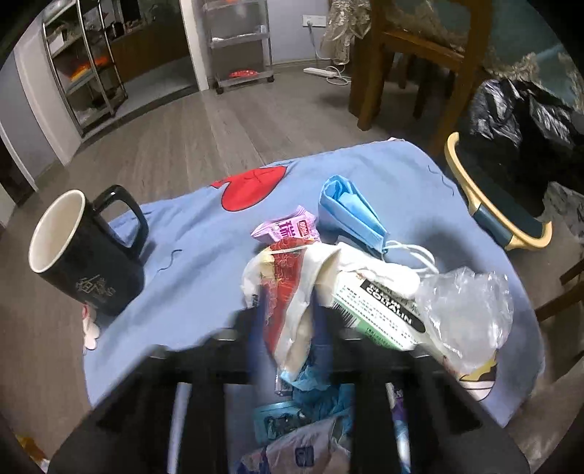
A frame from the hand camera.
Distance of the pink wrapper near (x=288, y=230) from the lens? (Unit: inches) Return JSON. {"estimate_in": 7.5}
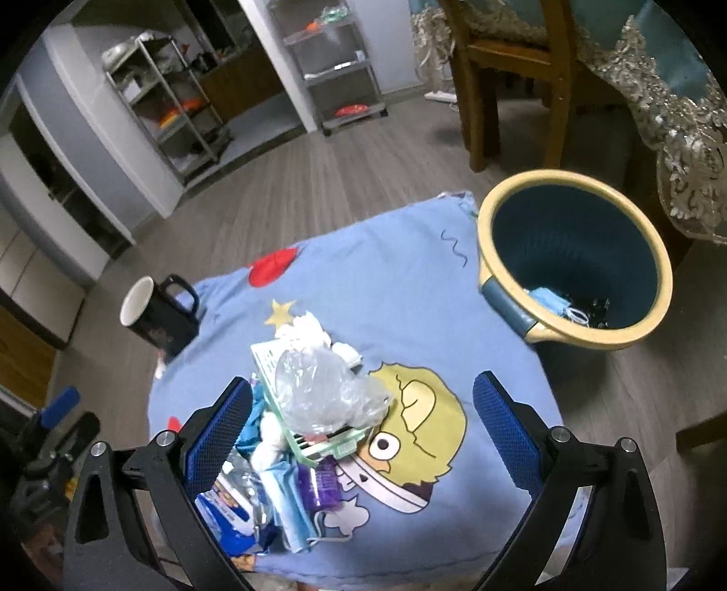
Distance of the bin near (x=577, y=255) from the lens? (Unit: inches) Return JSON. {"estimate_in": 14.1}
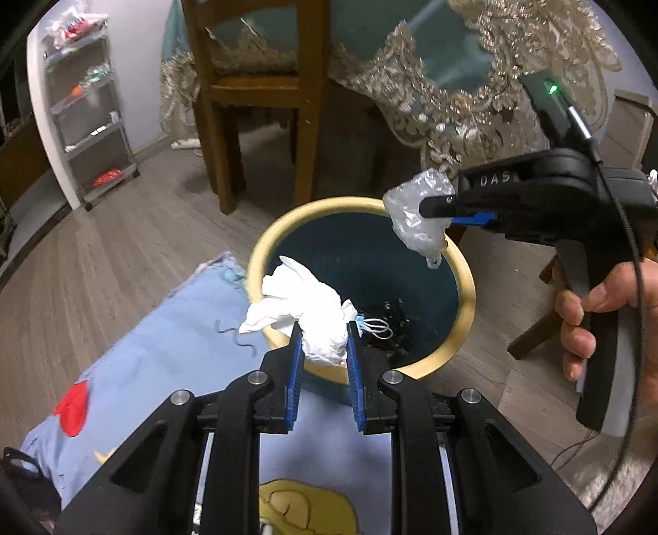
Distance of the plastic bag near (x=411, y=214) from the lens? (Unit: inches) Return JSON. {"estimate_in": 8.0}
